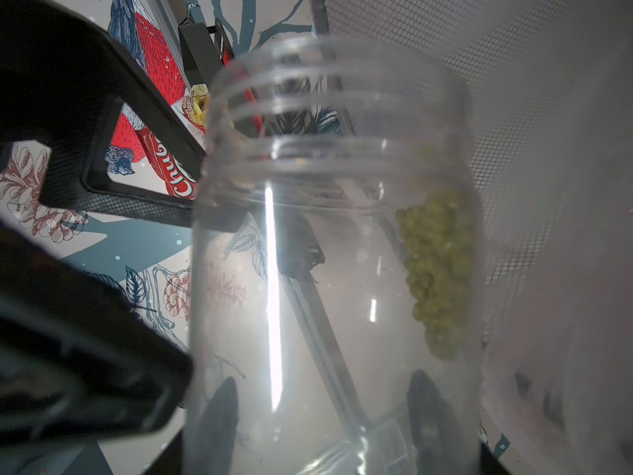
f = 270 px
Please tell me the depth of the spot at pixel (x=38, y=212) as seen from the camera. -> roughly 21.9 inches
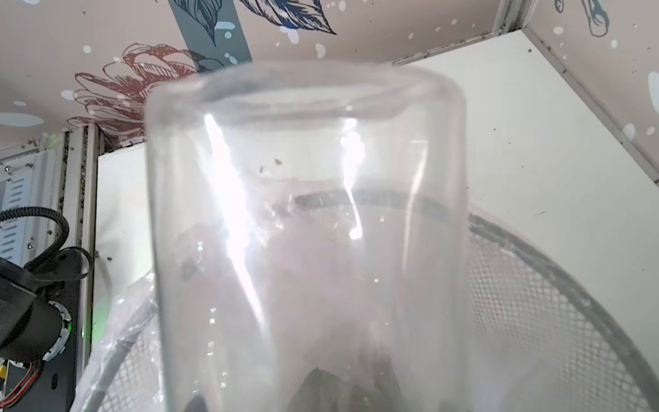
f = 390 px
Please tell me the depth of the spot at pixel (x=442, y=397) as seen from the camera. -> roughly 7.7 inches
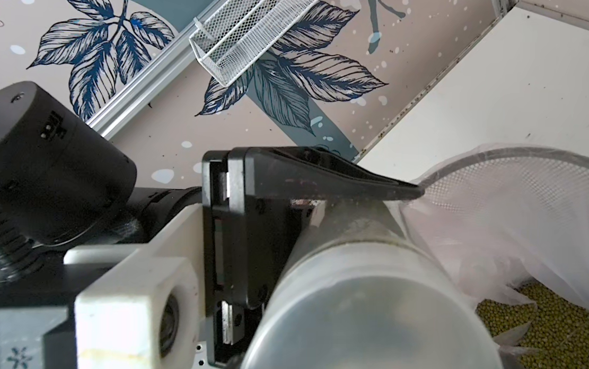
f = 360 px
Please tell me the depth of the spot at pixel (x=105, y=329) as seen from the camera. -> roughly 4.3 inches
